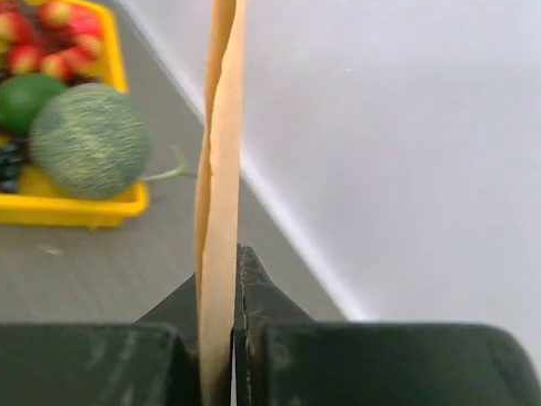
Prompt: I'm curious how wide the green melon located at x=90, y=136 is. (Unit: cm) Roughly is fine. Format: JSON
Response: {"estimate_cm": 11}

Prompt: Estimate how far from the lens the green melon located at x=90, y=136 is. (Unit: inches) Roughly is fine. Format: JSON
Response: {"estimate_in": 16}

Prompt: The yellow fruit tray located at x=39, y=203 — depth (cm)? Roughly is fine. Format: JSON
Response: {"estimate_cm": 43}

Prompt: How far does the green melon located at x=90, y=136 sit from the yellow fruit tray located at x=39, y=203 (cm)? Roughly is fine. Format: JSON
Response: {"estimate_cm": 9}

